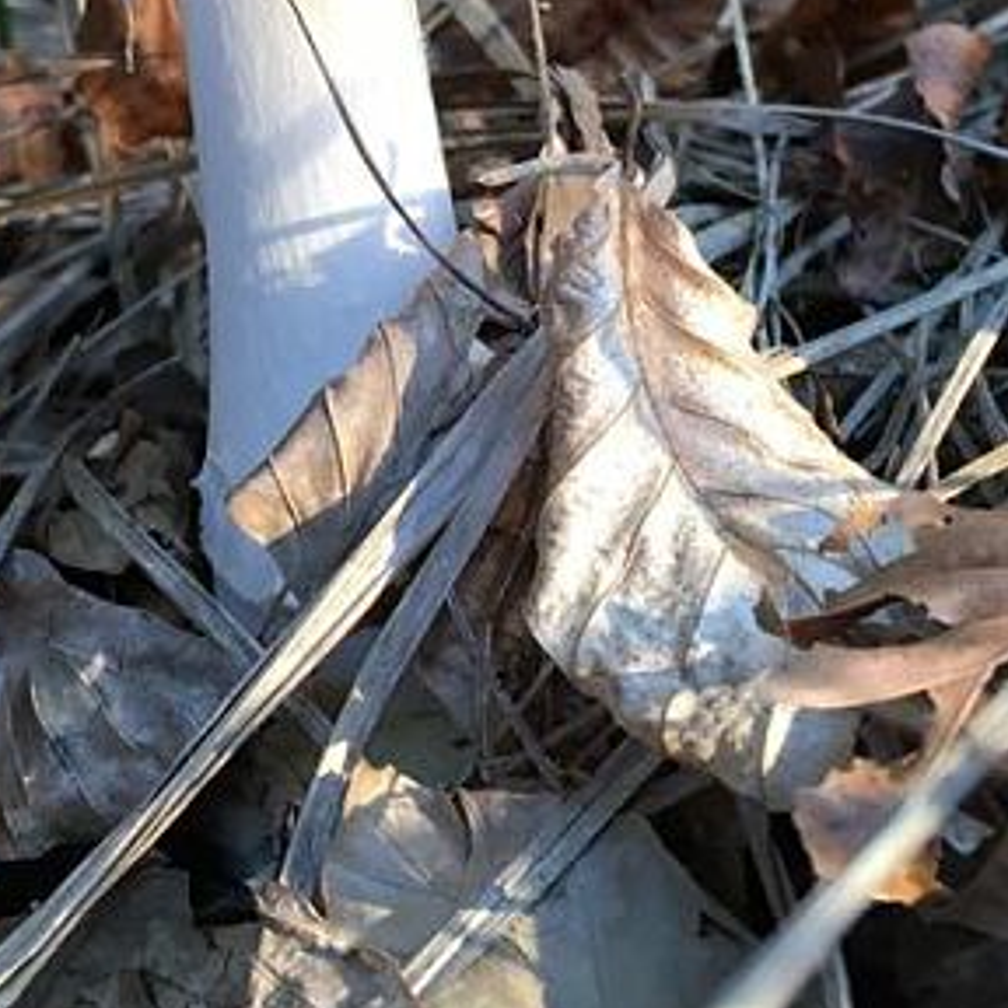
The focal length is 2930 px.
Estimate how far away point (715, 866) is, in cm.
25.1
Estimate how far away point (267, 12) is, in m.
0.315
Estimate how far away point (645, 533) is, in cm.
26.1
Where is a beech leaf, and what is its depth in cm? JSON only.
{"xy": [687, 502], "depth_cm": 26.4}
